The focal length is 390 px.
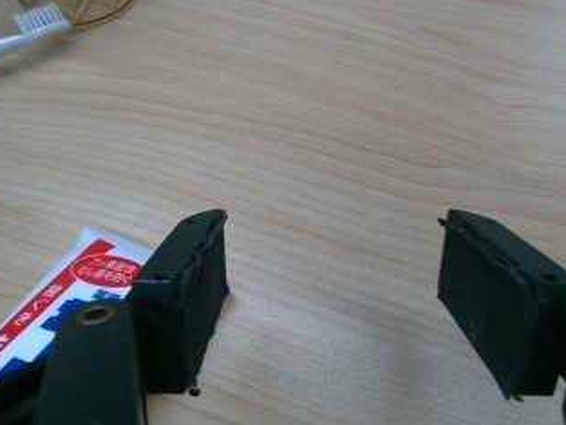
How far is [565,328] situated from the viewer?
0.065 metres

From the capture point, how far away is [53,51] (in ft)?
0.753

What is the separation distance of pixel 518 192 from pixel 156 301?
149 millimetres

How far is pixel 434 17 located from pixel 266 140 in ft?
0.432

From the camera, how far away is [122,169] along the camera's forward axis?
0.583 ft

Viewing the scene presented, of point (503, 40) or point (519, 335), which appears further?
point (503, 40)

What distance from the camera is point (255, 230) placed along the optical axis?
15.6 cm

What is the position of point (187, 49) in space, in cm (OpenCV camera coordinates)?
(-5.3, -9.1, 22.1)

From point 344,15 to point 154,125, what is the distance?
0.129m

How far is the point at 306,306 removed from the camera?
0.138 meters

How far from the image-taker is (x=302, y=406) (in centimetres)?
12.1

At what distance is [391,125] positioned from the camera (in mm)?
181

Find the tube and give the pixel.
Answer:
(71,301)

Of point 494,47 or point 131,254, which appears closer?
point 131,254

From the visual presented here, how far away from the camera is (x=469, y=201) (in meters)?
0.156

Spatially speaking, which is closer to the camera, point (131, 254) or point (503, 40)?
point (131, 254)

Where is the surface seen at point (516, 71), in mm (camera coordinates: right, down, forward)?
(119, -72, 195)

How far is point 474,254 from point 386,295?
5.9cm
